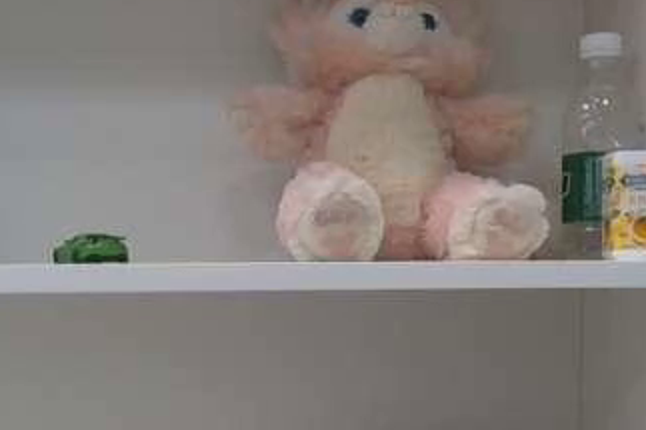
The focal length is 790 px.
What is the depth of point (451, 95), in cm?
66.6
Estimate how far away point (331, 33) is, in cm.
64.6
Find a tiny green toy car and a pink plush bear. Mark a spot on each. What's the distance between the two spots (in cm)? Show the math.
Tiny green toy car: at (89, 249), depth: about 58.5 cm
Pink plush bear: at (383, 129), depth: about 62.2 cm
Difference in the image plane: about 24.1 cm
Depth difference = 62.2 - 58.5 = 3.7 cm
Straight-line distance = sqrt(difference in the image plane^2 + depth difference^2) = sqrt(24.1^2 + 3.7^2) = 24.4 cm
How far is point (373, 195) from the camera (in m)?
0.536
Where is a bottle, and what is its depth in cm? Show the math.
Pixel: (605, 119)
Edges: (562, 144), (640, 147)
Apparent span = sqrt((640 - 562)^2 + (147 - 144)^2) = 78 px
Physical span: about 6.0 cm
Distance = focal length * physical span / apparent span = 790 * 6.0 / 78 = 60.8 cm
